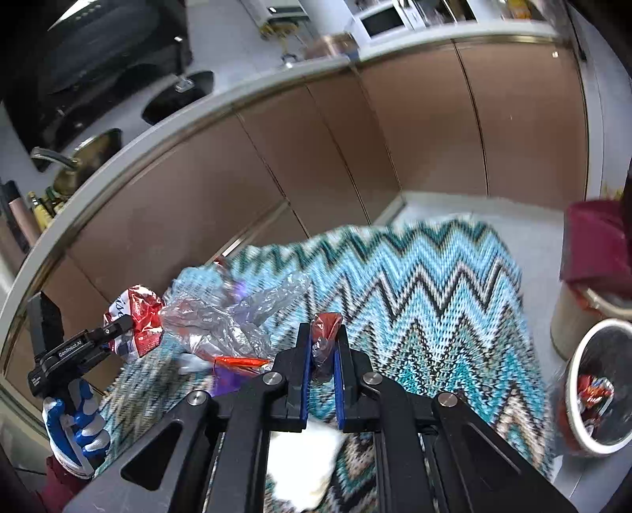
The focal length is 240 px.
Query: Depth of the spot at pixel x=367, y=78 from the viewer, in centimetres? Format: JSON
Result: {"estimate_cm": 76.1}
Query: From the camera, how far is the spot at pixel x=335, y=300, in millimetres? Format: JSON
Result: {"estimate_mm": 254}
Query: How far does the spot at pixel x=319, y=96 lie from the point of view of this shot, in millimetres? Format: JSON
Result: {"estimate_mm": 695}
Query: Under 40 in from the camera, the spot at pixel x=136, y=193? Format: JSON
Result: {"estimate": true}
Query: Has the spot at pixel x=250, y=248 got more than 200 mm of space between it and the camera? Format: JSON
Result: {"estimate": true}
